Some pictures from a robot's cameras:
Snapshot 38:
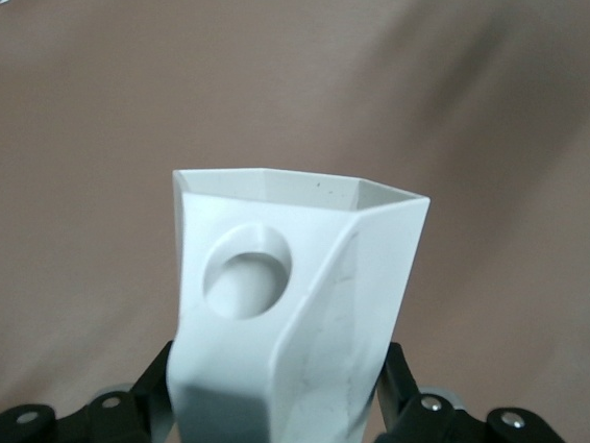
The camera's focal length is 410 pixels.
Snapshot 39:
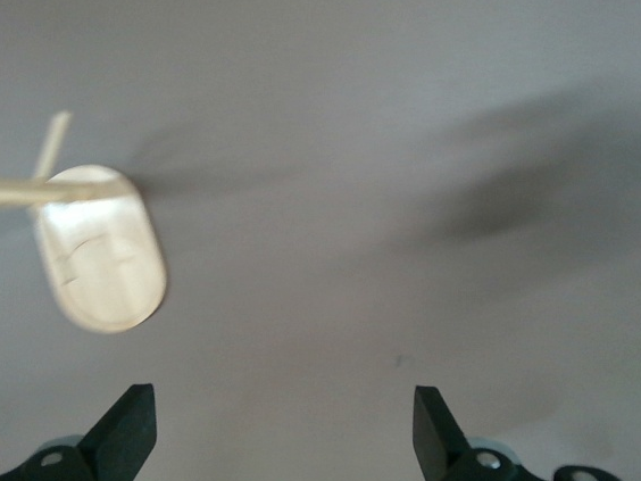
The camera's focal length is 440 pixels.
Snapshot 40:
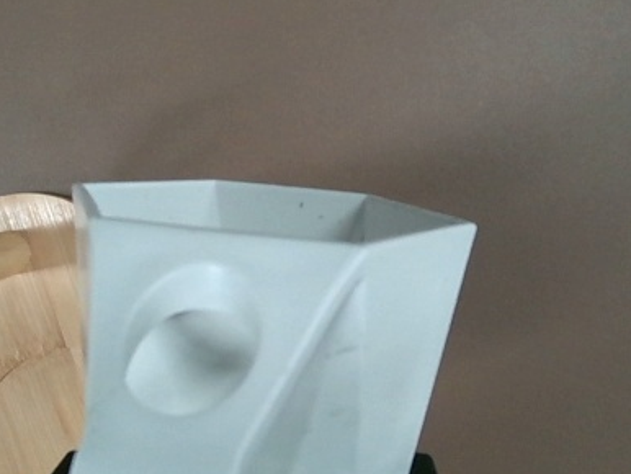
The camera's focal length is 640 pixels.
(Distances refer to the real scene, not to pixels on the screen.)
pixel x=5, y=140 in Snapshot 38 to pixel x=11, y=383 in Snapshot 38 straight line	0.28 m
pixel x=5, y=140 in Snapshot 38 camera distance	0.47 m
